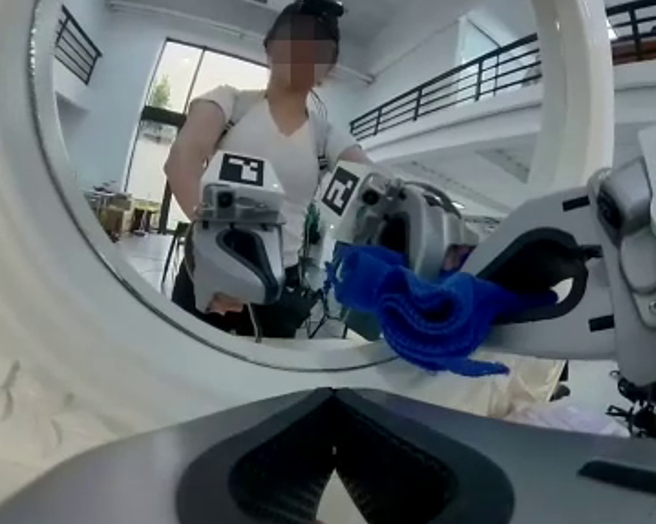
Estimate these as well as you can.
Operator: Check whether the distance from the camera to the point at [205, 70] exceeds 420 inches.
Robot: No.
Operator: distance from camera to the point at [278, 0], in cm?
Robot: 398.5 centimetres.
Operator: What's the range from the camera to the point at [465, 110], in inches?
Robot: 116.5 inches.
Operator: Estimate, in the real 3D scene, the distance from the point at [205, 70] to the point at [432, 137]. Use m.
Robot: 5.063 metres.
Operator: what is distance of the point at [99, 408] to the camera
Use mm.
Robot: 108 millimetres.
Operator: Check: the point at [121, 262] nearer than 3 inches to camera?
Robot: No.
